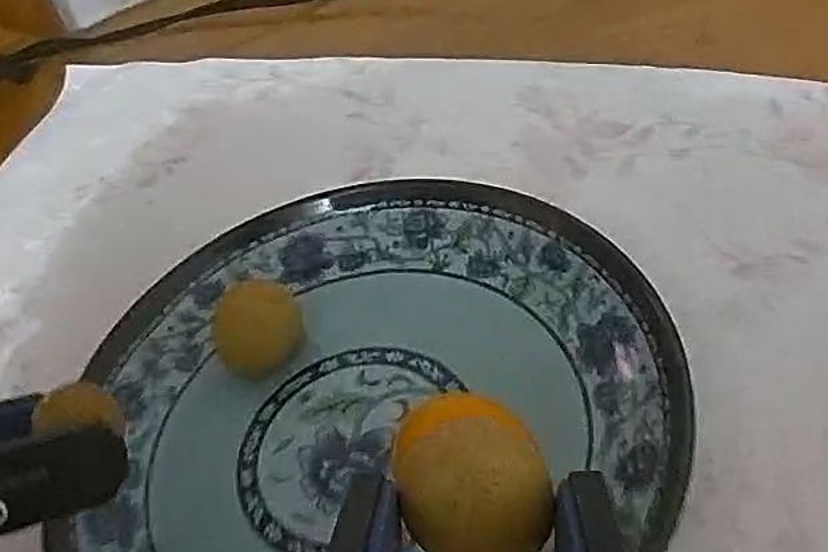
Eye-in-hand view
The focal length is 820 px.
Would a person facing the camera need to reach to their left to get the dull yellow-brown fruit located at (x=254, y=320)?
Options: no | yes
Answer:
no
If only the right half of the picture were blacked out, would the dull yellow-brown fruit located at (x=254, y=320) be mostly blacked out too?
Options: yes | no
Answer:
no
